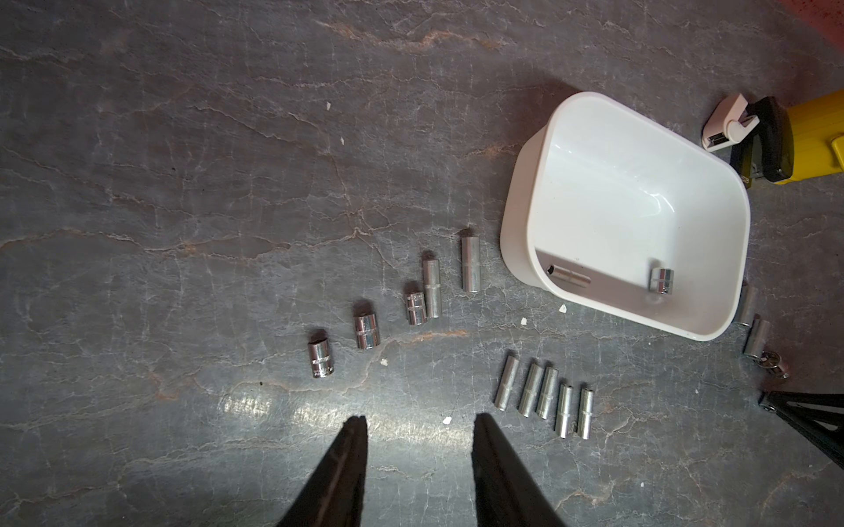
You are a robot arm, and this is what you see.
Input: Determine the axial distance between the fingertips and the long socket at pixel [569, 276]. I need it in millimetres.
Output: 206 mm ahead.
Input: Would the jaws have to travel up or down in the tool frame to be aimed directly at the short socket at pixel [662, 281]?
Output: Shift down.
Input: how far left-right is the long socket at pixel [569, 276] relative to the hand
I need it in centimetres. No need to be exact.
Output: Roughly 16 cm right.
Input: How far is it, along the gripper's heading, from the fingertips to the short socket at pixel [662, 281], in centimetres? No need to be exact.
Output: 22 cm along the approach axis.
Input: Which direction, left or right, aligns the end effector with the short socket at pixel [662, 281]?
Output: Should be right.
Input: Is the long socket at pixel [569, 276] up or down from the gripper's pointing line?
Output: You'd move down.
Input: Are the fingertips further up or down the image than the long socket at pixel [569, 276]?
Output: The fingertips are further down in the image.
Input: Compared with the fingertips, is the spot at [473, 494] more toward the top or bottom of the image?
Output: The spot at [473, 494] is nearer the bottom of the image than the fingertips.
